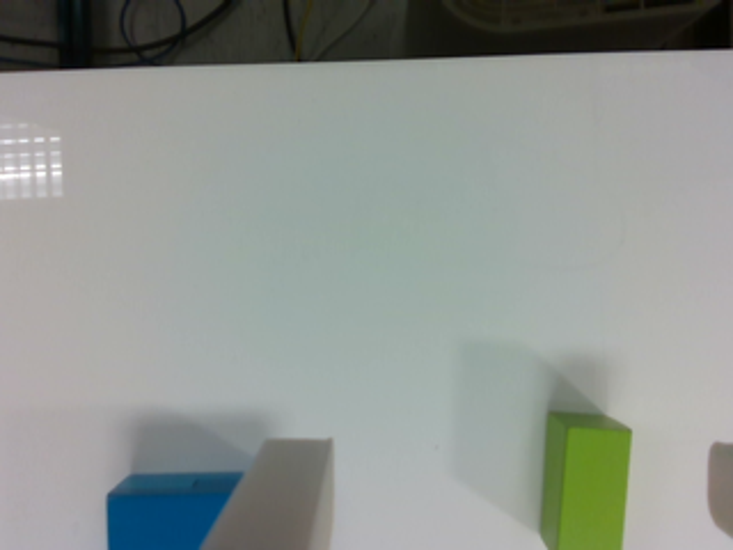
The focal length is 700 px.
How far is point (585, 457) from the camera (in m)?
0.305
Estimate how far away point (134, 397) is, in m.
0.332
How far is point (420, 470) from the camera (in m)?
0.333
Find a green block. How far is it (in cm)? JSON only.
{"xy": [587, 445], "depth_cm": 30.4}
